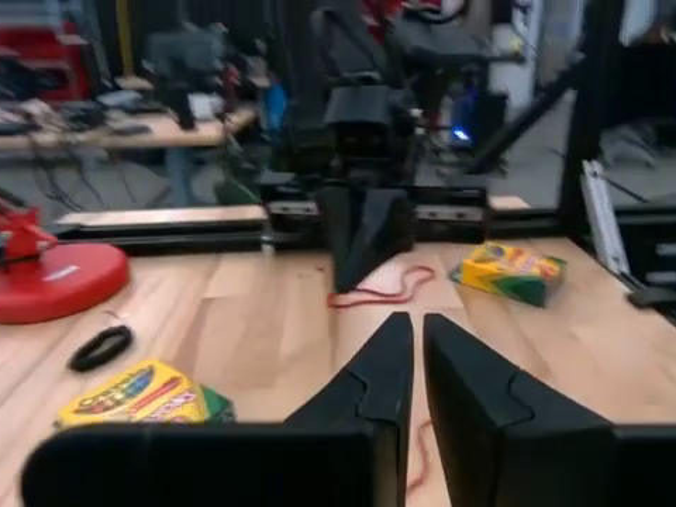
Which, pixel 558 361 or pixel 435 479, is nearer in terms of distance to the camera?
pixel 435 479

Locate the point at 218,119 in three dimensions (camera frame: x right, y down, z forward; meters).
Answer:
(-0.502, -0.573, 1.993)

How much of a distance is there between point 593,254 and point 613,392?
273 mm

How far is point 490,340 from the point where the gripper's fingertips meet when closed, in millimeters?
333

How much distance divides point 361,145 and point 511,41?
146.32 inches

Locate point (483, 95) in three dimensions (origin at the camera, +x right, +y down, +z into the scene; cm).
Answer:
(110.2, -119.7, 335.8)

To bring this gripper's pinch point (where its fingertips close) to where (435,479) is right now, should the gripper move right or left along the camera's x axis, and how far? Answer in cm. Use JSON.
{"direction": "right", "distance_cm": 4.3}

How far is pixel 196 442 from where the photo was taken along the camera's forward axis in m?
0.036

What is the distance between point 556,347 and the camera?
0.395 meters

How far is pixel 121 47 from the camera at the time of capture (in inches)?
143.74

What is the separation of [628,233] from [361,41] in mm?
458

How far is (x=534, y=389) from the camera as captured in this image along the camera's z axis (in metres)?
0.065

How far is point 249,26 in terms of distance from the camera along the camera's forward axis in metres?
3.601

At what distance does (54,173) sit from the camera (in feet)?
8.115

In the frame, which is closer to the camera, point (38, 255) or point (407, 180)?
point (407, 180)

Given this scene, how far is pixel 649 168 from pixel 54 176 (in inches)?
163.54

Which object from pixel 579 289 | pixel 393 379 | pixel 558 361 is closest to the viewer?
pixel 393 379

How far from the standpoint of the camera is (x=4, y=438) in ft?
1.120

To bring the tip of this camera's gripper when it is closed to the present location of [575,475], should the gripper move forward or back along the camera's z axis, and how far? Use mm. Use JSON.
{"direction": "back", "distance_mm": 70}

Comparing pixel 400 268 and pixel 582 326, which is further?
pixel 400 268

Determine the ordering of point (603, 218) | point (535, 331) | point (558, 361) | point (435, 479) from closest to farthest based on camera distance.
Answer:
1. point (435, 479)
2. point (558, 361)
3. point (535, 331)
4. point (603, 218)

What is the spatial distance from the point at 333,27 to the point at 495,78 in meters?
3.523

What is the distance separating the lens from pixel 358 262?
0.305 m

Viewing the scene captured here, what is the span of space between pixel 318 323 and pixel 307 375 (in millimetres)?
77

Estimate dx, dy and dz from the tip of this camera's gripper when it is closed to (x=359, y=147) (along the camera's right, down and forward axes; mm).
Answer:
(-3, -99, 230)

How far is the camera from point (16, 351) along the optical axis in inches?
17.26

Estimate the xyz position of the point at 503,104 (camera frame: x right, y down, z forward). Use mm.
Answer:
(1242, -1115, 3322)
